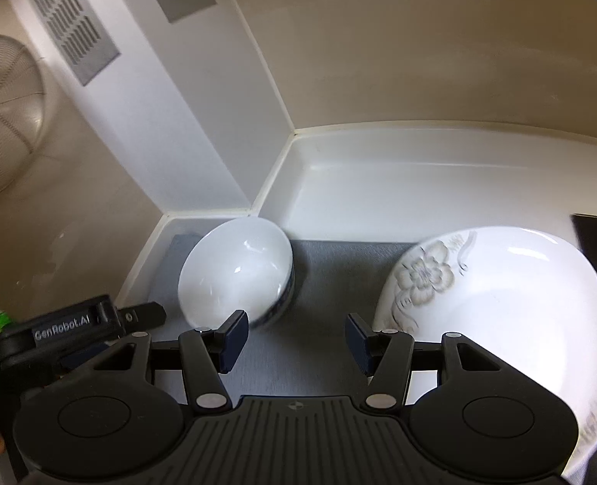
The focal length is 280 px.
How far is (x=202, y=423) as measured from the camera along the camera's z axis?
0.047m

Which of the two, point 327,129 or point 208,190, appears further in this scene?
point 327,129

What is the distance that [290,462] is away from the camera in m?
0.039

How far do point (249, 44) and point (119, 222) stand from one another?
0.256 meters

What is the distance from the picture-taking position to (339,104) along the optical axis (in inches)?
12.72

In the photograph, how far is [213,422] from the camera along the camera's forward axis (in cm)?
4.8

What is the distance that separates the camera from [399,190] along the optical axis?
1.056 ft

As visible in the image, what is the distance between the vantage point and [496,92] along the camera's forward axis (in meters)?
0.233

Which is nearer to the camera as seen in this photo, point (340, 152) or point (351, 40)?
point (351, 40)

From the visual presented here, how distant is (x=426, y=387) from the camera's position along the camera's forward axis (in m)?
0.159

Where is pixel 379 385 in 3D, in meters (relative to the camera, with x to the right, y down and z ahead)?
(0.020, 0.035, 0.063)

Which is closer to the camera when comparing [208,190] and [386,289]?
[386,289]

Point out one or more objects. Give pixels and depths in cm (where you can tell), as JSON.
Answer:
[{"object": "large white shallow ceramic plate", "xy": [500, 308], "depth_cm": 18.7}, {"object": "metal mesh dome", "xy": [11, 119]}]

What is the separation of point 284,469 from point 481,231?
232 mm

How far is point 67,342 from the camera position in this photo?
105mm

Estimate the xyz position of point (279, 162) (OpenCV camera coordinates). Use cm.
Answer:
(-2.3, -9.7, 34.4)

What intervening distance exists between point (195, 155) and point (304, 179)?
0.168 metres

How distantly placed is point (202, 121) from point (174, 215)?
0.162m
